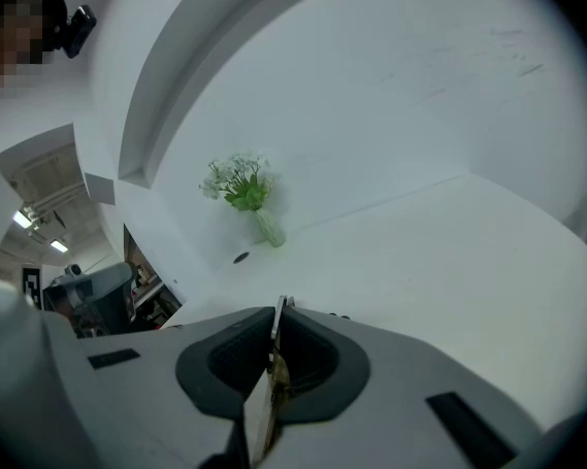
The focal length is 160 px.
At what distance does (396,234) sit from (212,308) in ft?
1.448

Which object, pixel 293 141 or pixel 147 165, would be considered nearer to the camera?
pixel 293 141

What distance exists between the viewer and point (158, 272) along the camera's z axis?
37.03 inches

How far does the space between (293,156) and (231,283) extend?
396 mm

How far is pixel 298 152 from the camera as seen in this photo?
1.251 ft

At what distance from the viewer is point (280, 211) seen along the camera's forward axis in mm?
494

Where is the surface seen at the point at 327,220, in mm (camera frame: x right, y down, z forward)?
(100, -42, 451)

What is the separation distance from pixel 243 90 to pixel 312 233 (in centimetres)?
46.2

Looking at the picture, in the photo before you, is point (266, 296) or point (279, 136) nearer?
point (266, 296)

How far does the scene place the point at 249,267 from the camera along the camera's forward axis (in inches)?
17.81

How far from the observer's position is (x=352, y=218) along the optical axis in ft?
1.285

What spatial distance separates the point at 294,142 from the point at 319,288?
0.353 meters

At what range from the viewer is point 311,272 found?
0.298m

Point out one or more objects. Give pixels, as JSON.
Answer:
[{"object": "slab", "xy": [267, 380]}]

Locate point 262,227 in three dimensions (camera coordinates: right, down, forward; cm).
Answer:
(-8.8, -2.1, 43.7)

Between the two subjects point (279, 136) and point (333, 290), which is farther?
point (279, 136)

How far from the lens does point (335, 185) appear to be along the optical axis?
392 millimetres

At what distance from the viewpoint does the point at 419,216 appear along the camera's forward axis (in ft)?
0.843
